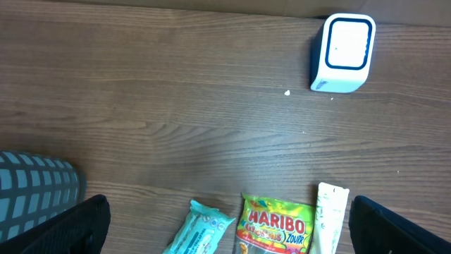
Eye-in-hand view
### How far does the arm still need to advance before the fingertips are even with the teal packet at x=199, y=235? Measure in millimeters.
About 198 millimeters

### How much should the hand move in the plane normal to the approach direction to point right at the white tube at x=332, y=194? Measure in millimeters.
188 millimeters right, then 210 millimeters down

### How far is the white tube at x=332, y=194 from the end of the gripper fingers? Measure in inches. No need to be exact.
About 14 inches

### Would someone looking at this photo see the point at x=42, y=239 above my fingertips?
No

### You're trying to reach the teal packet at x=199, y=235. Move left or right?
Left

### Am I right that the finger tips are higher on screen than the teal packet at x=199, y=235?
Yes

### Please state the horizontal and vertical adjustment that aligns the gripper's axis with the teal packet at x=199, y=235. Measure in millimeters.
45 millimeters left, then 265 millimeters down

